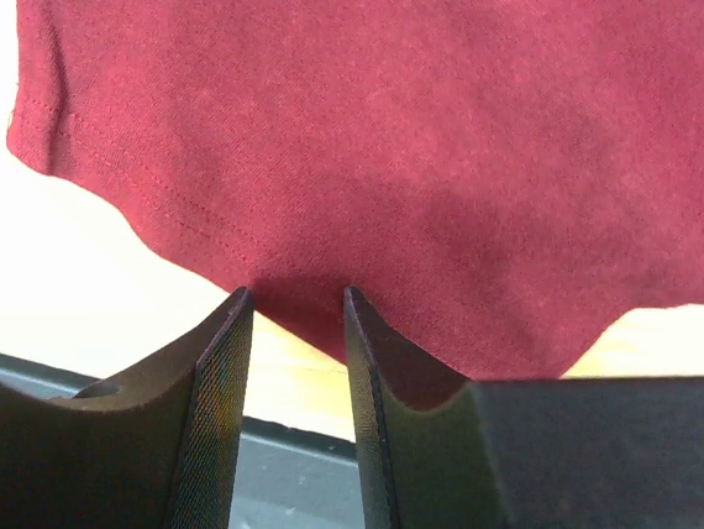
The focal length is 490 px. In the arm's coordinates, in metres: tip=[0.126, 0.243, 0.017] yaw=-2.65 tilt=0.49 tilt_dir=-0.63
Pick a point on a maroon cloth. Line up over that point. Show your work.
Maroon cloth: at (453, 126)
Going straight down, the gripper lands at: (299, 291)
Gap right in the picture ≈ 0.041 m
Gap up in the picture ≈ 0.054 m
Picture right, in the arm's axes = (cos(yaw), sin(yaw)) = (cos(-2.65), sin(-2.65)) = (-0.882, -0.472)
Picture up, in the arm's axes = (-sin(yaw), cos(yaw)) = (0.472, -0.882)
Move = gap right × picture right + gap up × picture up = 0.041 × (-0.882, -0.472) + 0.054 × (0.472, -0.882) = (-0.011, -0.067) m
Goal = tip + move = (0.126, 0.243) + (-0.011, -0.067) = (0.115, 0.176) m
Distance to move = √((-0.011)² + (-0.067)²) = 0.068 m
Lined up to begin with (within 0.02 m)? 0.068 ≥ 0.02, so no
